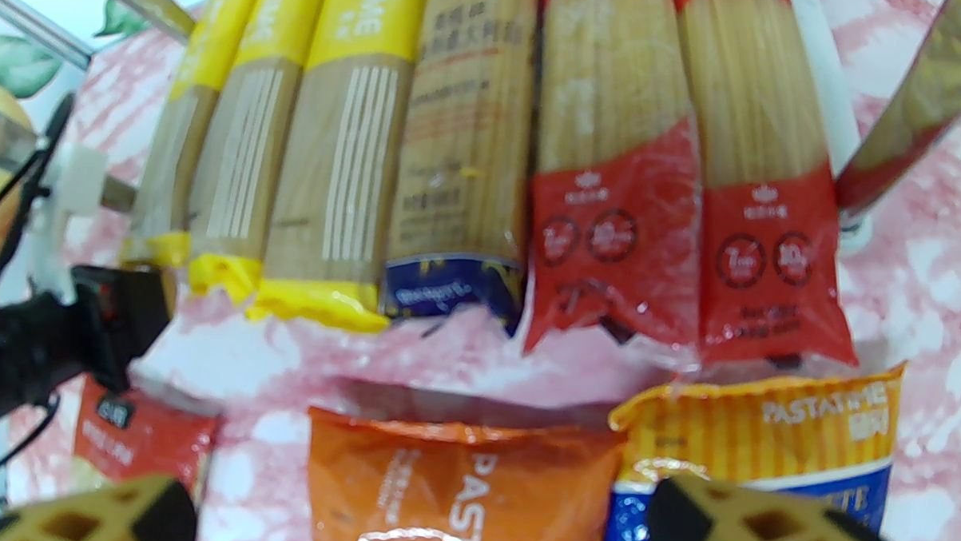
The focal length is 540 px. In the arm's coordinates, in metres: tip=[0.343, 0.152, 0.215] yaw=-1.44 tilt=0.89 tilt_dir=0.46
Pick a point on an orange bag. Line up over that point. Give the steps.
Orange bag: at (458, 539)
Going straight down, the gripper lands at: (558, 473)
Offset right in the image ≈ -0.050 m
Offset up in the image ≈ -0.033 m
Image right, in the arm's axes = (cos(yaw), sin(yaw)) = (cos(-1.44), sin(-1.44)) = (0.130, -0.991)
Image up, in the arm's axes = (-sin(yaw), cos(yaw)) = (0.991, 0.130)
Move = offset right * image right + offset up * image up = -0.050 * (0.130, -0.991) + (-0.033) * (0.991, 0.130) = (-0.039, 0.045) m
Target = tip + move = (0.343, 0.152) + (-0.039, 0.045) = (0.304, 0.197) m
Distance to move = sqrt((-0.039)^2 + 0.045^2) = 0.060 m
Lined up already (within 0.02 m)? 0.060 >= 0.02, so no
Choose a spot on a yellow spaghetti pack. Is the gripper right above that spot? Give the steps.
Yellow spaghetti pack: at (160, 219)
Going straight down, the gripper lands at: (558, 473)
Offset right in the image ≈ -0.225 m
Offset up in the image ≈ 0.150 m
Image right, in the arm's axes = (cos(yaw), sin(yaw)) = (cos(-1.44), sin(-1.44)) = (0.130, -0.991)
Image up, in the arm's axes = (-sin(yaw), cos(yaw)) = (0.991, 0.130)
Move = offset right * image right + offset up * image up = -0.225 * (0.130, -0.991) + 0.150 * (0.991, 0.130) = (0.119, 0.242) m
Target = tip + move = (0.343, 0.152) + (0.119, 0.242) = (0.462, 0.394) m
Distance to move = sqrt(0.119^2 + 0.242^2) = 0.270 m
Lined up (within 0.02 m)? 0.270 >= 0.02, so no
